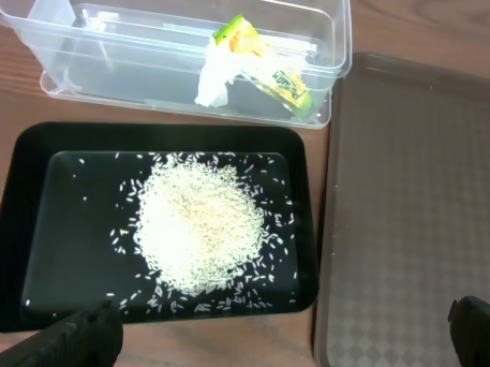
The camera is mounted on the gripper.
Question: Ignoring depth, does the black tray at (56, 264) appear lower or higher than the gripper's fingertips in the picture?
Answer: higher

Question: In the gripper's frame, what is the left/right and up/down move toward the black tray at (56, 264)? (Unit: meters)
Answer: left 0.207 / down 0.124

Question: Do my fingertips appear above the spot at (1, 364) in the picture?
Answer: yes

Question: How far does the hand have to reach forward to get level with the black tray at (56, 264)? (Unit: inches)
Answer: 7.2

